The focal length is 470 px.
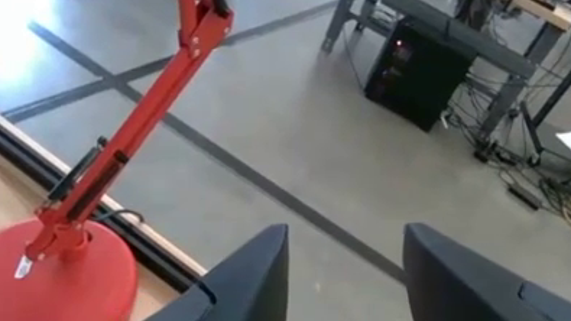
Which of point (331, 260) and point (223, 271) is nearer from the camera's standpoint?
point (223, 271)

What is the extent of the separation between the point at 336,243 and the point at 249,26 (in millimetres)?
1721

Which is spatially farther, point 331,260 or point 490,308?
point 331,260

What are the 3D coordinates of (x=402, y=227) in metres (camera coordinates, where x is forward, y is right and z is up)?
(1.992, 0.504, -0.288)

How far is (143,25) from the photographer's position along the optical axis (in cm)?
260.0

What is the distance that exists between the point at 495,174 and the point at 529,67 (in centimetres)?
60.4

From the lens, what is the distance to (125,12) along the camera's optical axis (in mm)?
2647

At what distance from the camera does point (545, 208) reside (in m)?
2.452

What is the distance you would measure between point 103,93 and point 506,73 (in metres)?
2.111

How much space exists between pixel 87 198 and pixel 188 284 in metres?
0.138

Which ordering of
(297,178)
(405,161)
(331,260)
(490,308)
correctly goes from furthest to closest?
1. (405,161)
2. (297,178)
3. (331,260)
4. (490,308)

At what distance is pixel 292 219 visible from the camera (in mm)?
1830

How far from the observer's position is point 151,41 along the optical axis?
2.497 meters

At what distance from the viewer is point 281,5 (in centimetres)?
341.7

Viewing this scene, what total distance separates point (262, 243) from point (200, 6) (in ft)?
1.068

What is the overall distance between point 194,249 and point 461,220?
126.1 cm

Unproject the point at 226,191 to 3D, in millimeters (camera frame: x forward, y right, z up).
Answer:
(1832, -225, -120)

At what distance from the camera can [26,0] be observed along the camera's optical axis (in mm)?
2420

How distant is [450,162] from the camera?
250.9 cm

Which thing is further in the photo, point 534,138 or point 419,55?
point 534,138

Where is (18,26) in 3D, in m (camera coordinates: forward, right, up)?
(2.228, -1.223, 0.613)

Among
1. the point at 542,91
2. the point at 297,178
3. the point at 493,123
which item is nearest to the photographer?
the point at 297,178

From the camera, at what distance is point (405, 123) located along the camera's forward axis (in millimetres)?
2677
